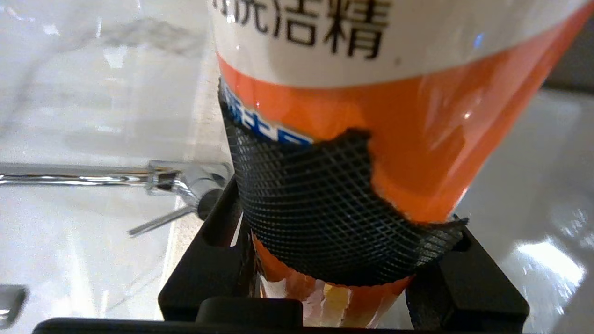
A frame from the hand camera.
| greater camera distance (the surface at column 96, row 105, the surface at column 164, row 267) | the surface at column 164, row 267 |
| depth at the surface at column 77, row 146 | 374 millimeters |
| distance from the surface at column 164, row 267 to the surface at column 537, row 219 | 537 millimeters |
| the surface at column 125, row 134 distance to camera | 399 millimeters |
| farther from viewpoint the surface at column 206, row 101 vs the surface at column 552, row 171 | the surface at column 206, row 101 |
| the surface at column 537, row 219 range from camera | 349 millimeters |
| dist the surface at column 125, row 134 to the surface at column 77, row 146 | 54 millimeters |
